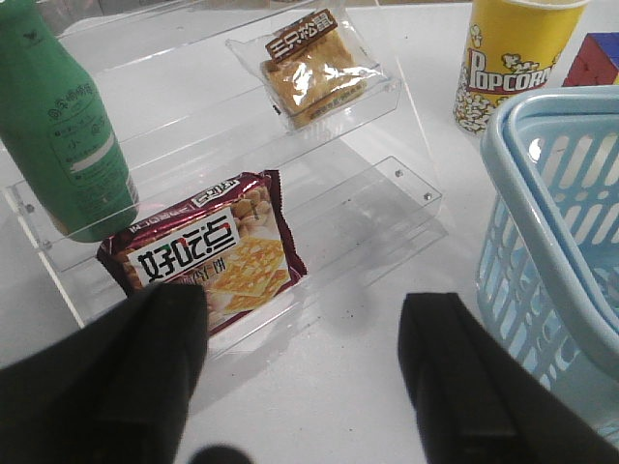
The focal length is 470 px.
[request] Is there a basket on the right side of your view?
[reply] Yes, a pale blue basket is on the right.
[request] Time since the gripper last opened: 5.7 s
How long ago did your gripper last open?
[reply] 5.7 seconds ago
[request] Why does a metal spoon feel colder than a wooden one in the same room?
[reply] Metal conducts heat away from your hand faster than wood does.
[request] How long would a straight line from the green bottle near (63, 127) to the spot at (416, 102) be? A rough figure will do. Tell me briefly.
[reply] The green bottle near (63, 127) and the spot at (416, 102) sit about 48 centimetres from each other.
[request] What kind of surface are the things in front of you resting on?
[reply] A plain, whitish tabletop
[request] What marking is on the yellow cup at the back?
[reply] It has the word POPCORN printed on it in dark letters.
